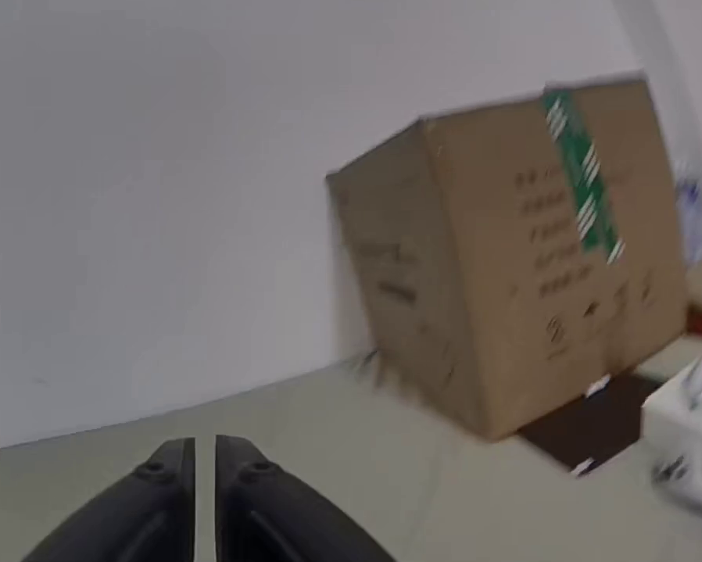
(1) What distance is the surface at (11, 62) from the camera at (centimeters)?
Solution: 88.9cm
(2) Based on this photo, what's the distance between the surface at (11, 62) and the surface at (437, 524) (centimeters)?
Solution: 145.5cm
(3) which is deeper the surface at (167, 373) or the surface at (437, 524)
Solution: the surface at (167, 373)
